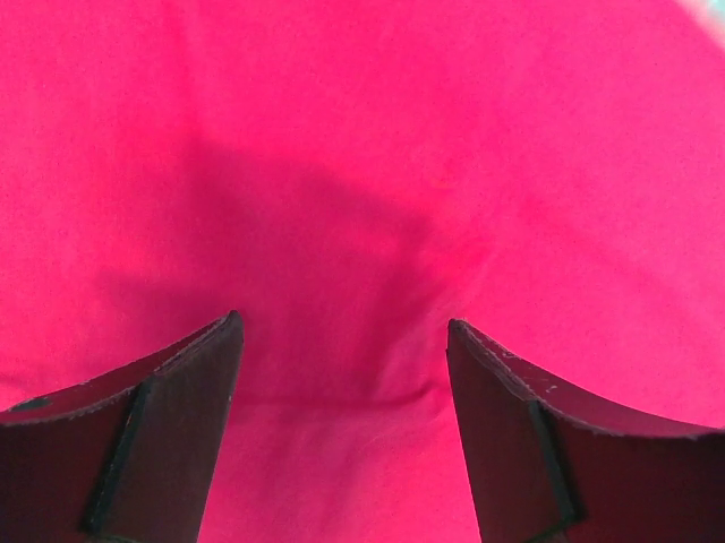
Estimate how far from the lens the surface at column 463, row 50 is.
about 16.8 centimetres
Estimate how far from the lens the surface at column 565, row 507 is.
about 6.5 centimetres
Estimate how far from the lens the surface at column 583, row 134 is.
about 19.7 centimetres
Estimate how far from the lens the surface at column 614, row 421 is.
about 6.6 centimetres
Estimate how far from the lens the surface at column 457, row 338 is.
about 13.6 centimetres
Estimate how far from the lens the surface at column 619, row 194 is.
about 21.2 centimetres
